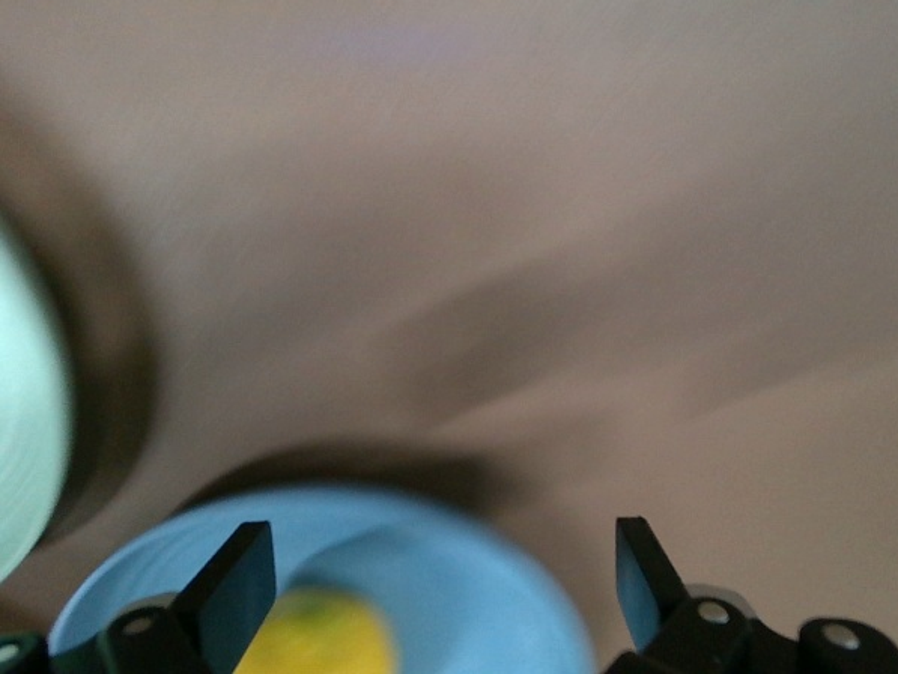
> Check whether the lemon lies right of the TCP. Return a boolean.
False
> Which direction and how far sideways to align the fingertips with the blue plate seen at <470, 605>?
0.005 m to the right
> Using the camera on my hand, how far up or down is the blue plate seen at <470, 605> from where I point?
0.060 m down
> remaining fingertip advance to the lemon?
Around 0.041 m
